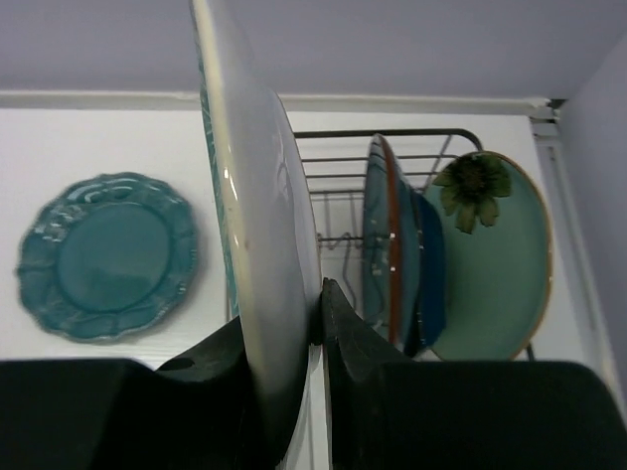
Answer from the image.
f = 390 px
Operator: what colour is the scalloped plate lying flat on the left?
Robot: it's teal.
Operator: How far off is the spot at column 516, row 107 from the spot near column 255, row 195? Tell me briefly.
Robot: My estimate is 59 cm.
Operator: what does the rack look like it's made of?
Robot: it looks like metal wire.
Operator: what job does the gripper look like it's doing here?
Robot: moving a plate at the rack
